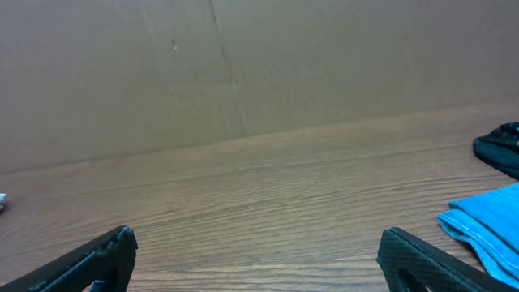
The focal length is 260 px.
[INFO] fingertip plane to the denim at pixel (x=480, y=221): 14.2 cm.
[INFO] the denim at pixel (x=480, y=221) lateral side: Right.
